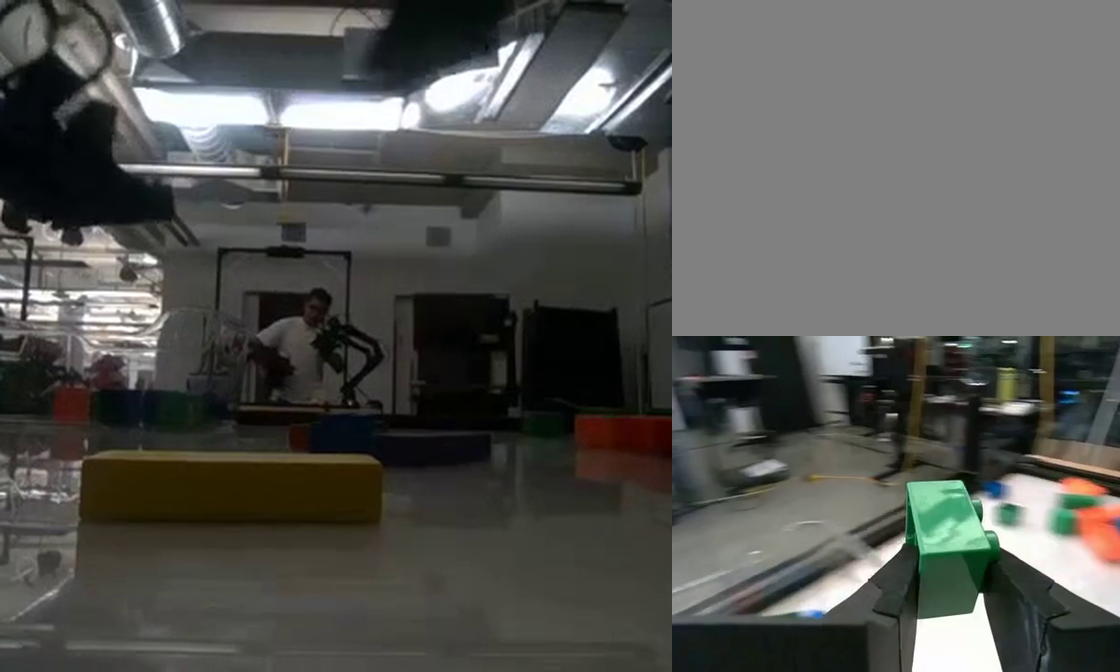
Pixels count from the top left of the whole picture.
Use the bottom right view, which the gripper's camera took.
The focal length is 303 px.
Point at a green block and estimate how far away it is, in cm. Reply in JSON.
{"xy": [944, 551], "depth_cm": 8.8}
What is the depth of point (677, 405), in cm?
251.5
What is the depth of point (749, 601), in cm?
33.1
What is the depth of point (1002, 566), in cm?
8.5
